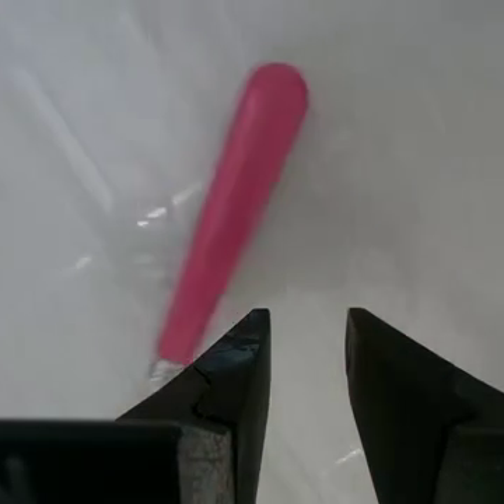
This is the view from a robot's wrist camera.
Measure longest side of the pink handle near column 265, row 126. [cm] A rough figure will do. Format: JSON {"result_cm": 10}
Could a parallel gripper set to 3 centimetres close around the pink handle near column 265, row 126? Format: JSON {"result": true}
